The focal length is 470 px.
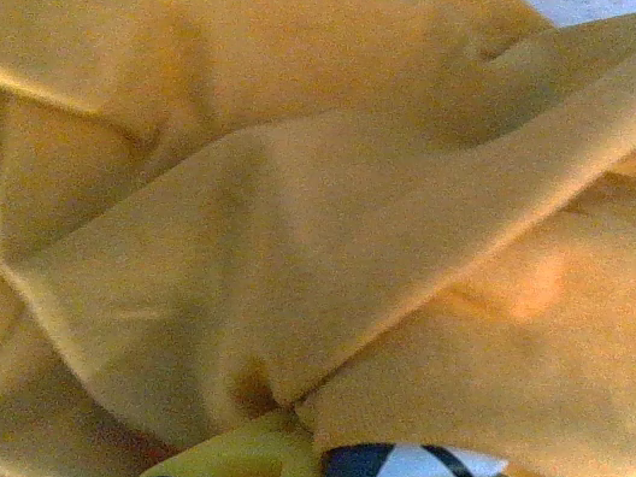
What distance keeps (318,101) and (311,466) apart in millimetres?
99

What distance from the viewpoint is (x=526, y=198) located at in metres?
0.082

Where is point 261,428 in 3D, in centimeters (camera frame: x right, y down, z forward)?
(-0.9, 3.2, 7.7)

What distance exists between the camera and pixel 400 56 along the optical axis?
0.139 meters

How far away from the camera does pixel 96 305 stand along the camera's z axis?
0.104 m

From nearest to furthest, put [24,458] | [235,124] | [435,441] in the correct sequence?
[435,441]
[24,458]
[235,124]

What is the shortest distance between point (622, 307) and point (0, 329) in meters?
0.135

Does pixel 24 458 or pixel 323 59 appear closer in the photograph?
pixel 24 458

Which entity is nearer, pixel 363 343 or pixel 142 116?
pixel 363 343

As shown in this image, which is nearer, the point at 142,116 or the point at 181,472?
the point at 181,472

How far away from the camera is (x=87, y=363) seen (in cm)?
10.3

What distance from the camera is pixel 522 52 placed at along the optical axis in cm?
13.9

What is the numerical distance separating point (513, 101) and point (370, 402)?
103 mm

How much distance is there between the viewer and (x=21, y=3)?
107mm

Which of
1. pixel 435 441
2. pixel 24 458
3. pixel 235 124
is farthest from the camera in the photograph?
pixel 235 124

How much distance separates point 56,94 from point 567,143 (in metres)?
0.111

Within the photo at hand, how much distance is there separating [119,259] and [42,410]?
1.63 inches

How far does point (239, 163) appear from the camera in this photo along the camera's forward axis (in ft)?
0.354

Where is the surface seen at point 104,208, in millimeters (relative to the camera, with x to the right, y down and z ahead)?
(-54, -7, 118)

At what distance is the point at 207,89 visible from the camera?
12.4 centimetres

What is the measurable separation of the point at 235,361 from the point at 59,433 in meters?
0.052

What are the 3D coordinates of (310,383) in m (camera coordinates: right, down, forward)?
(-0.001, 0.023, 0.074)

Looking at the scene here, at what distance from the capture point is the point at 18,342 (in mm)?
111
